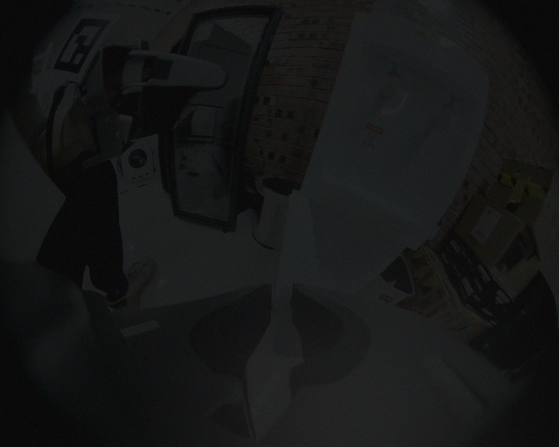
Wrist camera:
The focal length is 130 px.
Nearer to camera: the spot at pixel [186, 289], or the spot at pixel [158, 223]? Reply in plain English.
The spot at pixel [186, 289].

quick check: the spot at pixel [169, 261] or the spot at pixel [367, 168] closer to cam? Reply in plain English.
The spot at pixel [367, 168] is in front.

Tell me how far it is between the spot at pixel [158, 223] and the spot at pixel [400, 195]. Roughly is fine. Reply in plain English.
984mm or so.

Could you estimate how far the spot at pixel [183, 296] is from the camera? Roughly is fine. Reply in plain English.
Around 376mm.

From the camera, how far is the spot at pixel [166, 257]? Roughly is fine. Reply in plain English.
460mm, roughly.

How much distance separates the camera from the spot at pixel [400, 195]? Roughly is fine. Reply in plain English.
Close to 210mm.

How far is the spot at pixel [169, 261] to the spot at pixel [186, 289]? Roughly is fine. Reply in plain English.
Around 160mm.

